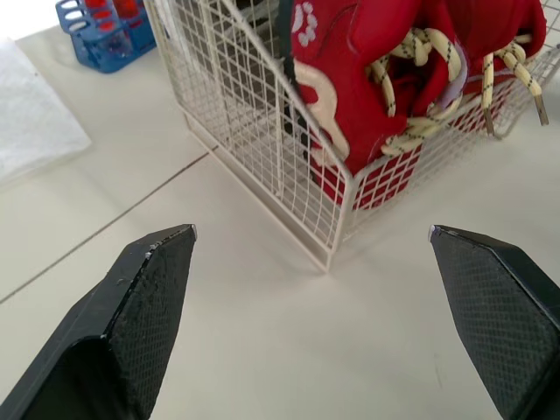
From the camera, how far is the spot at pixel (497, 406)?
approximately 7.0 centimeters
What depth does the camera see the spot at pixel (199, 128) at?
approximately 34.8 centimeters
Report the depth value at the spot at pixel (144, 210).
approximately 30.0 centimeters
What's the camera's distance to the spot at pixel (183, 134)?
approximately 35.2 centimeters
How far from the camera would you say the spot at pixel (76, 311) is?
approximately 6.1 centimeters
Tell me the distance from the viewpoint to the spot at pixel (50, 107).
approximately 38.7 centimeters
